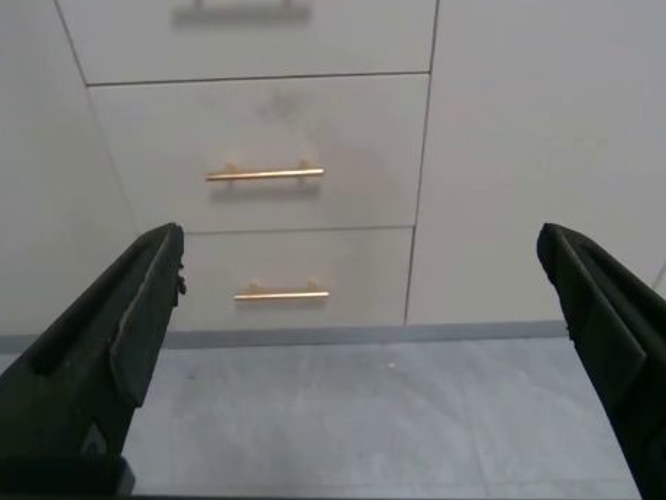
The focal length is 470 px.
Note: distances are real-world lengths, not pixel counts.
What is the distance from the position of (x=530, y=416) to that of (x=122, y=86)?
813 millimetres

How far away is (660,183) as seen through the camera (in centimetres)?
68.2

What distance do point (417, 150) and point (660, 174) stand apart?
0.353 metres

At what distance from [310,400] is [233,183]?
42.4cm

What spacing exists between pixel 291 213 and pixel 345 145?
13.0 cm

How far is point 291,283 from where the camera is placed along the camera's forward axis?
0.777 m

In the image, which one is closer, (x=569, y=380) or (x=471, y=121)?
(x=471, y=121)

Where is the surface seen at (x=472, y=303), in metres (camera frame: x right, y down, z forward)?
(0.238, 0.091, 0.818)

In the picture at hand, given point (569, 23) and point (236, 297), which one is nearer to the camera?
point (569, 23)

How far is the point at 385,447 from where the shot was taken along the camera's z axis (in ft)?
2.612

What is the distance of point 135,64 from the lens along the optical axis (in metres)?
0.554

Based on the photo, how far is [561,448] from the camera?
0.791 meters

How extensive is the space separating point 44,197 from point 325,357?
1.787 ft

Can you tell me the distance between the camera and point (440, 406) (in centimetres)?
84.9

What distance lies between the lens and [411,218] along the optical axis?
0.699 m

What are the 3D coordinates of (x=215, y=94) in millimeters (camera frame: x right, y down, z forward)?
(-142, -187, 577)

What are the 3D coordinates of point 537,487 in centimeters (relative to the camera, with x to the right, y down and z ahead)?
(31.5, 36.6, 74.0)

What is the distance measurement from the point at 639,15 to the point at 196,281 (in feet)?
2.261

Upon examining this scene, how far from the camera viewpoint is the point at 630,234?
29.13 inches

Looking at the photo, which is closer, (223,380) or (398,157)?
(398,157)

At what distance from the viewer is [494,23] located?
536mm
